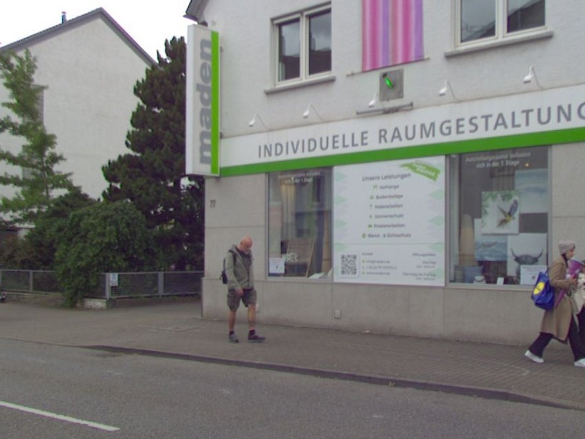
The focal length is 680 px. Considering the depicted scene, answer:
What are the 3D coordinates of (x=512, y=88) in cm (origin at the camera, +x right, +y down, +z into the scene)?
(347, -200, 1073)

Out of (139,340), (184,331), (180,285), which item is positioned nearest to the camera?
(139,340)

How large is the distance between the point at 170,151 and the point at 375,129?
910 centimetres

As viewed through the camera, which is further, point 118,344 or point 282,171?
point 282,171

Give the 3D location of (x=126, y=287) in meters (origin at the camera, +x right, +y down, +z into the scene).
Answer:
(-4.50, 1.80, 18.73)

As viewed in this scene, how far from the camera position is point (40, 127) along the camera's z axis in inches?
1020

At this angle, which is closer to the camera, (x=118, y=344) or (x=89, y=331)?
(x=118, y=344)

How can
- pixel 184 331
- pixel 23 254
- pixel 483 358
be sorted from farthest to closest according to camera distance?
pixel 23 254
pixel 184 331
pixel 483 358

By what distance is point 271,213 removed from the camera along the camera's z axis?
46.7 feet

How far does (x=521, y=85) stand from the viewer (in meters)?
10.7

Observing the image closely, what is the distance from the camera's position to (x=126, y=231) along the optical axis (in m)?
18.5

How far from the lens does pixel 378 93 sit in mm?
12230

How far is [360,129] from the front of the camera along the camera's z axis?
12555mm

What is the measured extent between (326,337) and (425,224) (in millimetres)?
2560

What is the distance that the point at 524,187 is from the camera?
10973 mm

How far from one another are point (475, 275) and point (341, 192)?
9.76ft

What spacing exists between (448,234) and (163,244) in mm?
11024

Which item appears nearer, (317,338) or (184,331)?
(317,338)

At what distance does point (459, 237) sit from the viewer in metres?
11.6

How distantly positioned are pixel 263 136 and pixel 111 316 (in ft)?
20.0

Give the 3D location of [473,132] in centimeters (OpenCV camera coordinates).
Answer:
(294, -137, 1105)

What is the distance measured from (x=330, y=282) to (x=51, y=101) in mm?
22726

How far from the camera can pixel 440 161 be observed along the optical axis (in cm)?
1146
